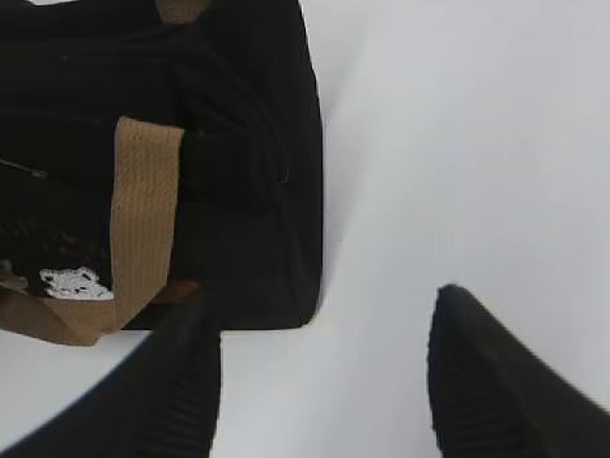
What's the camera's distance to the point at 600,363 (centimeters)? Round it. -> 38 cm
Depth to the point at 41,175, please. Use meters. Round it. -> 0.28 m
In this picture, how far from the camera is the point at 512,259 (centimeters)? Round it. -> 41 cm
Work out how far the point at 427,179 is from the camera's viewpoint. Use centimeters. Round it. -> 44 cm
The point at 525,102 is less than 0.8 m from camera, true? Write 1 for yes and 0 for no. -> 1
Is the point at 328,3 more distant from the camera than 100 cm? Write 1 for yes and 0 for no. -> 0
